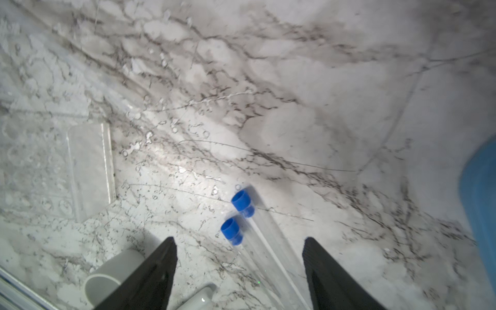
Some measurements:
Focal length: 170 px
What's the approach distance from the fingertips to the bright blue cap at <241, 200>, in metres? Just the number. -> 0.052
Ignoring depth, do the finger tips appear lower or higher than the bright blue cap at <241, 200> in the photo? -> lower
